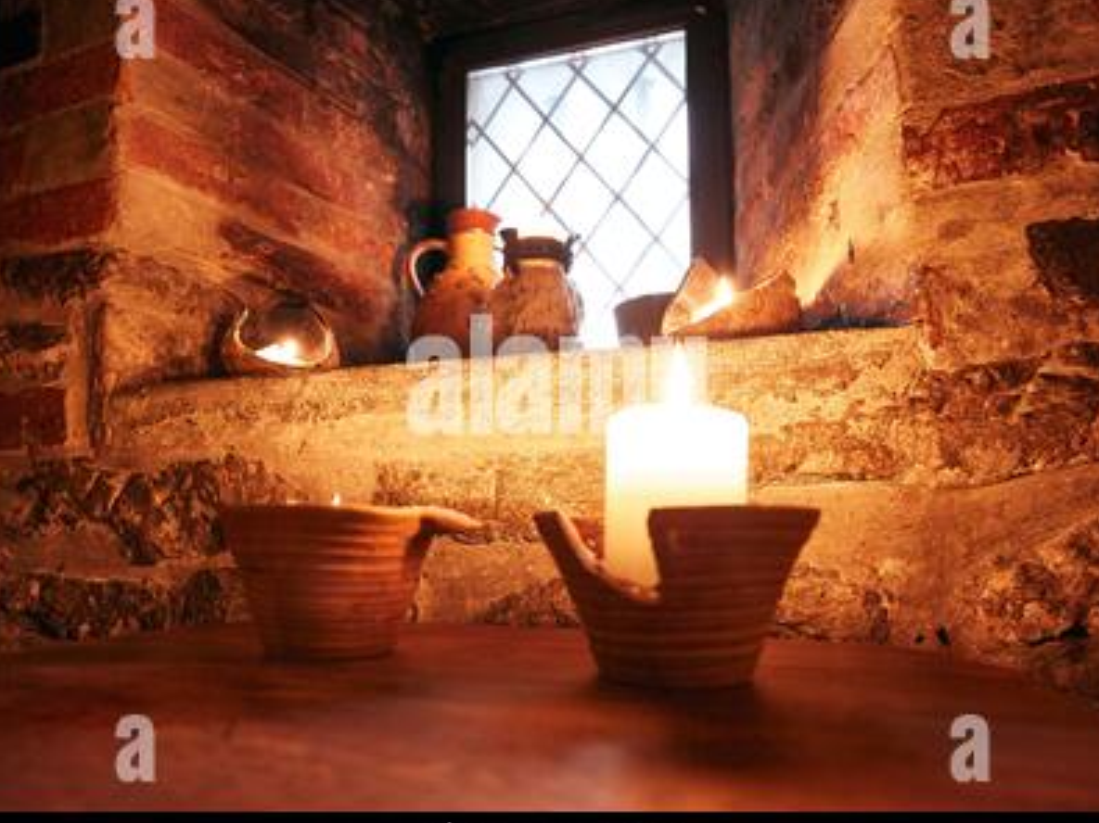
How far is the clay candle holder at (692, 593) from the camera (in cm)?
52.7
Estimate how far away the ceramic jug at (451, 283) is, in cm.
136.0
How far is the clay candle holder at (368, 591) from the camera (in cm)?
62.6
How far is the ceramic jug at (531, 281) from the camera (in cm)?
122.0
